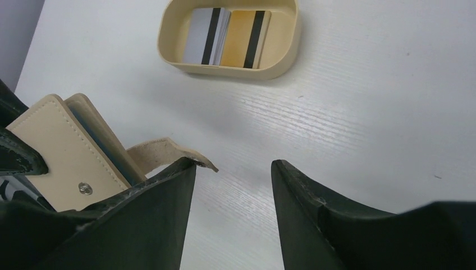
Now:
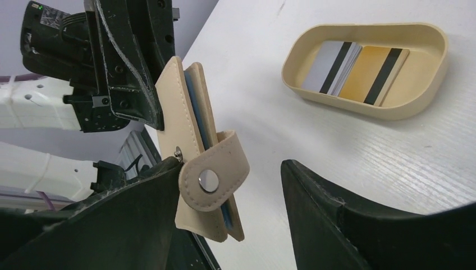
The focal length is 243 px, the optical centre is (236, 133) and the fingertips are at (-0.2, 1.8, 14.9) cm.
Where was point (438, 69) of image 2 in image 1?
[295, 27]
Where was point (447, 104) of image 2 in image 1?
[307, 57]
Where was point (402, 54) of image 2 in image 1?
[265, 15]
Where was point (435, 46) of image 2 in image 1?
[289, 6]
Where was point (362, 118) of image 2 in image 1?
[245, 82]
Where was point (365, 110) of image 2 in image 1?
[246, 74]
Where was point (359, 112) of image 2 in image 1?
[241, 77]
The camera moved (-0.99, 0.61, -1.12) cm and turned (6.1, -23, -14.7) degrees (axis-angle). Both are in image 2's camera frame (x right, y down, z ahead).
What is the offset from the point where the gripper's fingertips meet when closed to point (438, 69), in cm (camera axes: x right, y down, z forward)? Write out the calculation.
Match in image 1: (295, 27)
Lens distortion: small
Without the rotation = (295, 27) rotated by (-6.1, 23, 14.7) degrees = (440, 72)
Disparity in y = 72 - 69 = 3 px, too small to triangulate
Estimated depth: about 22.9 cm
Right of the camera: about 19.4 cm
Down from the camera: about -6.2 cm
Offset = (right, down, depth) - fingertips = (19.4, -6.2, 22.9) - (-0.2, 1.8, 14.9) = (19.6, -8.0, 8.0) cm
Between the fingers? no
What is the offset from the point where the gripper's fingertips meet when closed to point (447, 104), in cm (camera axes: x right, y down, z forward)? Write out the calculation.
Match in image 1: (307, 57)
Lens distortion: small
Without the rotation = (307, 57) rotated by (-6.1, 23, 14.7) degrees = (449, 108)
Disparity in y = 108 - 104 = 4 px, too small to triangulate
Estimated depth: about 24.9 cm
Right of the camera: about 22.0 cm
Down from the camera: about -3.0 cm
Offset = (right, down, depth) - fingertips = (22.0, -3.0, 24.9) - (-0.2, 1.8, 14.9) = (22.2, -4.8, 10.0) cm
Between the fingers? no
